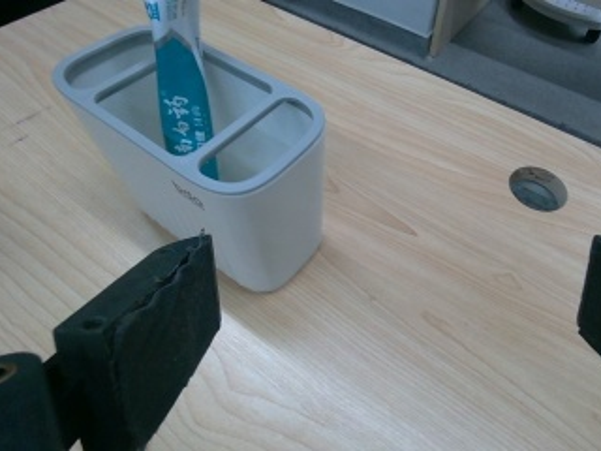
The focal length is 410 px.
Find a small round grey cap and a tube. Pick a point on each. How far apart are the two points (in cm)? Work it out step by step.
Small round grey cap: pixel (538, 185), depth ≈ 35.0 cm
Tube: pixel (186, 79), depth ≈ 22.0 cm
Offset in the image plane ≈ 25.0 cm
Depth offset = 35.0 − 22.0 = 13.0 cm
Total distance = √(offset in the image plane² + depth offset²) = √(25.0² + 13.0²) = 28.2 cm
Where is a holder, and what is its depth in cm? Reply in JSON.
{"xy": [211, 158], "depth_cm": 21.0}
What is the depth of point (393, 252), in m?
0.300
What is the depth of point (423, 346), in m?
0.261
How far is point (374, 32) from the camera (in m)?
1.507
